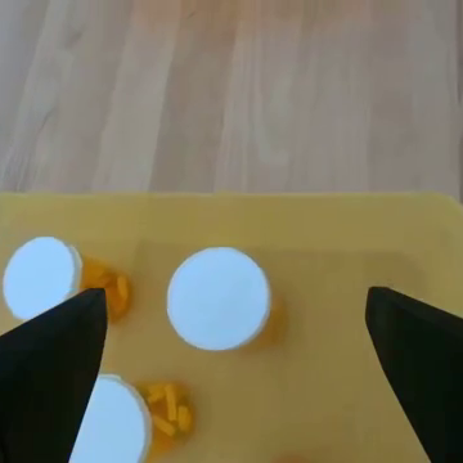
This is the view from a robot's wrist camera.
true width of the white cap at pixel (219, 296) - 0.045 m.
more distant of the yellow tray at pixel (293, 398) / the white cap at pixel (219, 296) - The yellow tray.
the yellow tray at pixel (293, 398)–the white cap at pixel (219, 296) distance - 0.082 m.
